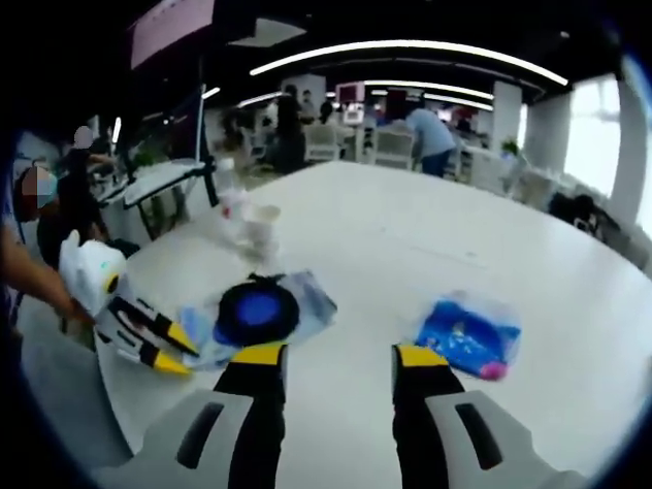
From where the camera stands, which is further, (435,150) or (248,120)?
(248,120)

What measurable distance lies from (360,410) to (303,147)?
11.398ft

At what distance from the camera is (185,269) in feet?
1.218

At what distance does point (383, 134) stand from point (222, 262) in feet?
7.758

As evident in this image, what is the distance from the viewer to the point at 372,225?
0.481 metres

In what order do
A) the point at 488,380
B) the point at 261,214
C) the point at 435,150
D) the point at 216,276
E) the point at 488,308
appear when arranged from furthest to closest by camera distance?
the point at 435,150
the point at 261,214
the point at 216,276
the point at 488,308
the point at 488,380

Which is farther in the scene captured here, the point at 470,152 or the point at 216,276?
the point at 470,152

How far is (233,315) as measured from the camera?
26.4 centimetres

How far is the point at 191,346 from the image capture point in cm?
21.2

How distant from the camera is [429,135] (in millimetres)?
2009

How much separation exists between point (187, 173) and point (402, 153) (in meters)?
2.311

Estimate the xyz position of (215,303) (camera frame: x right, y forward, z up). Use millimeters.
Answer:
(-173, 299, -91)

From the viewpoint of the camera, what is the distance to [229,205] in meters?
0.386

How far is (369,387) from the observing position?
0.628 ft

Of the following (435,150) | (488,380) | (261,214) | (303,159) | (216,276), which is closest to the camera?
(488,380)

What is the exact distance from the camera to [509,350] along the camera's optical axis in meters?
0.172

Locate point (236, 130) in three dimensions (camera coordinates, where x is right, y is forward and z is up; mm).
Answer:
(-2111, 4318, 2667)

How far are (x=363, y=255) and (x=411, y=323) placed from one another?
162mm

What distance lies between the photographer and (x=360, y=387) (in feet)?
0.632

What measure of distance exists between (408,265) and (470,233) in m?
0.230

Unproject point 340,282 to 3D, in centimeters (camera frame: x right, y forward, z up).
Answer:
(2.3, 33.4, -5.8)

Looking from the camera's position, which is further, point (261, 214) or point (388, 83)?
point (388, 83)

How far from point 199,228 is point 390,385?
555mm
